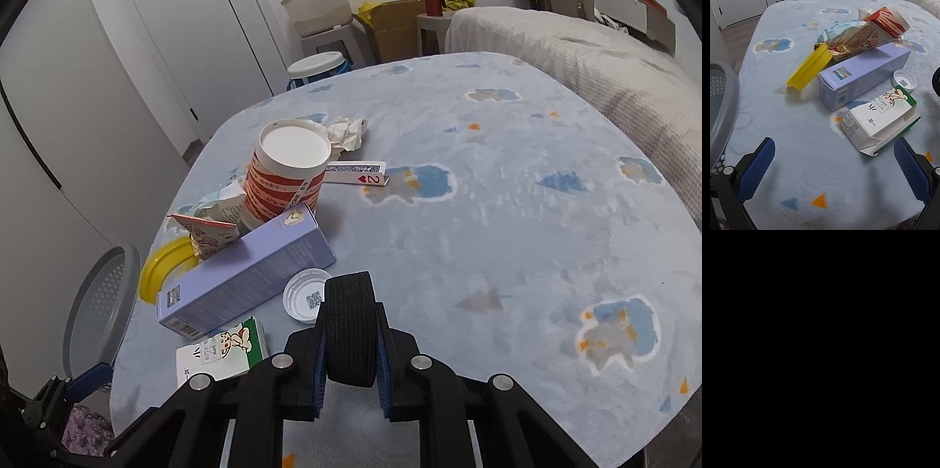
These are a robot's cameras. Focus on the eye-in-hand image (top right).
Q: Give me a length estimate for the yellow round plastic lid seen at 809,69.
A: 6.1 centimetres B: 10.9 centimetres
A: A
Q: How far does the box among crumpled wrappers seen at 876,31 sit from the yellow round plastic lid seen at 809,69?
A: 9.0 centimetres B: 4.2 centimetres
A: A
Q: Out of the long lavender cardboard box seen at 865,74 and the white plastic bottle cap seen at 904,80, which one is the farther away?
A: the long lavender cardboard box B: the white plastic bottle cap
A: B
